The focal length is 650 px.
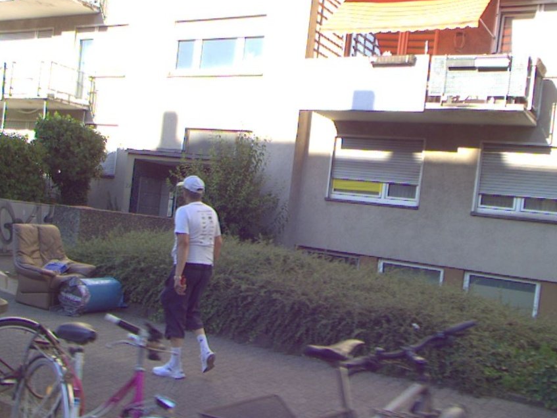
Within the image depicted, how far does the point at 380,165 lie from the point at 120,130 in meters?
7.73

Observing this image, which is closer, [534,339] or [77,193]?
[534,339]

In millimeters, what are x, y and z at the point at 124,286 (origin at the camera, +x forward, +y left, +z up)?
(8471, 2013, -978)

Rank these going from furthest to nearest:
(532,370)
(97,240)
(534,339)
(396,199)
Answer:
(396,199)
(97,240)
(534,339)
(532,370)

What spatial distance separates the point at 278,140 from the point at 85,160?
16.2 feet

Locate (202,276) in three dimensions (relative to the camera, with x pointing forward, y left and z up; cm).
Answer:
(560, 66, -57)

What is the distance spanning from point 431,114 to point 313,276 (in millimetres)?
5989

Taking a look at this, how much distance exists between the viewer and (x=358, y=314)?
7015 mm

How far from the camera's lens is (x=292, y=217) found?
51.3 feet

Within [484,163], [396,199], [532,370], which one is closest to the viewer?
[532,370]

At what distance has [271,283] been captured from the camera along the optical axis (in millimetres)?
7720

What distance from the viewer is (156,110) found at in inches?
699

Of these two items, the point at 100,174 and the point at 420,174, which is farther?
the point at 100,174

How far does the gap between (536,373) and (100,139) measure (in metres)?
13.3

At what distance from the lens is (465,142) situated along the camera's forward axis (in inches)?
545

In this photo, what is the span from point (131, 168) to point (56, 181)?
2146mm

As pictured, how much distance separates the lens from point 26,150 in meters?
15.0

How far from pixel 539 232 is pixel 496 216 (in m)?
0.90

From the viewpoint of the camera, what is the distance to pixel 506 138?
1339 centimetres

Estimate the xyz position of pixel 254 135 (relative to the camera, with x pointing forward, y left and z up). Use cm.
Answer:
(1446, 53, 154)

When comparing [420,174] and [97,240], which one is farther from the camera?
[420,174]

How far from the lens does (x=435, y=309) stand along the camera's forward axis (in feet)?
24.5

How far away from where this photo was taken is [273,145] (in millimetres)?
15739
